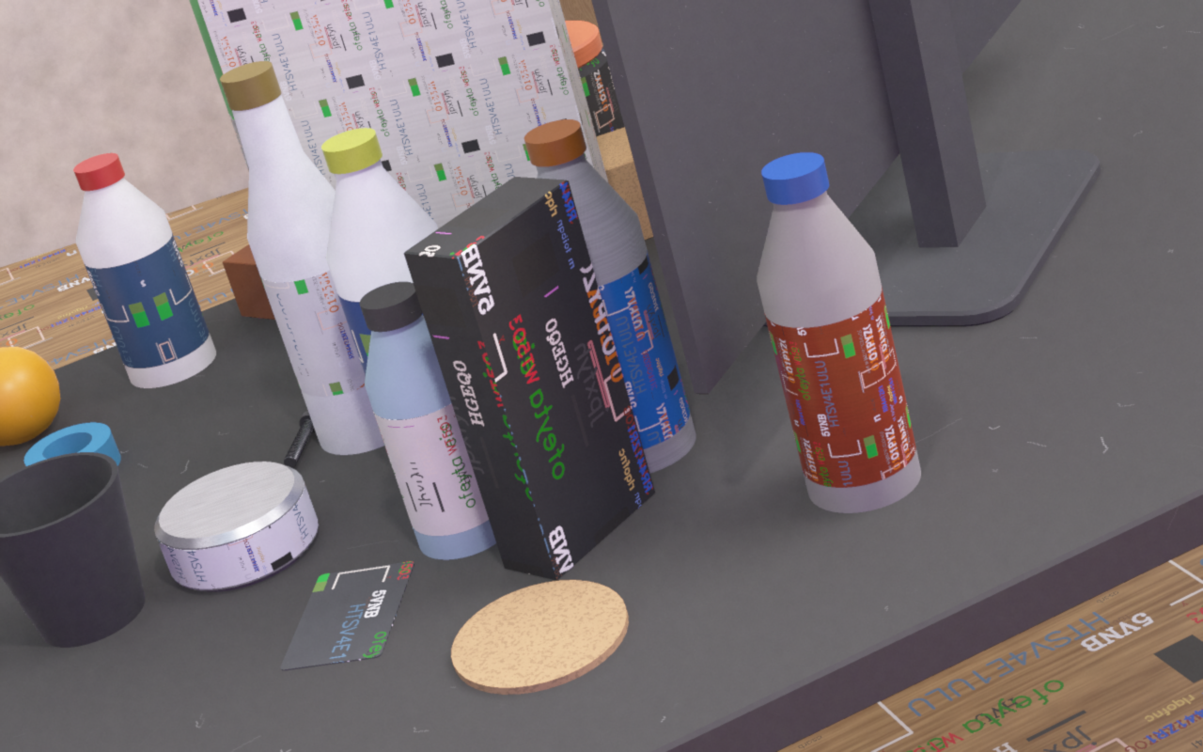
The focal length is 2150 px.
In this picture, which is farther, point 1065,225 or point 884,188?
point 884,188

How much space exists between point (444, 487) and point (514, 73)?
0.276 meters

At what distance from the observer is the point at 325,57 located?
1253 mm

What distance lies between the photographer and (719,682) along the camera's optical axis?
972 millimetres

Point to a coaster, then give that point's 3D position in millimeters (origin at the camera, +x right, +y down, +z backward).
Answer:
[539,636], at (-30, 125, -1035)

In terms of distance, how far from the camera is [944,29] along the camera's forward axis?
1264 millimetres

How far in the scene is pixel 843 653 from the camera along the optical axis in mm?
968

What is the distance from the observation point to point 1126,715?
1852 mm

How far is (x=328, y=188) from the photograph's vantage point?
4.007 feet

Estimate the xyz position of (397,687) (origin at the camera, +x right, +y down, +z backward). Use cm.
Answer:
(-9.8, 15.0, -103.5)

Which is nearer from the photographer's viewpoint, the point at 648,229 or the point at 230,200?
the point at 648,229

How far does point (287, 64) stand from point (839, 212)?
39.0cm

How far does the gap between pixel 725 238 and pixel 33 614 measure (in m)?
0.417

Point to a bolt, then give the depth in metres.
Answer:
(300,440), 1.281 metres

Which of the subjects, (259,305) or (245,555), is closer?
(245,555)

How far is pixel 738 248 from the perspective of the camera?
109.3cm

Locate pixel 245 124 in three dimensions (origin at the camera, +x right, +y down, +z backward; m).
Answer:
(-0.197, -0.139, -1.193)

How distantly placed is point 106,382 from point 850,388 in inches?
24.35

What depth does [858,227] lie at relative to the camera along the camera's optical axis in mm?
1348
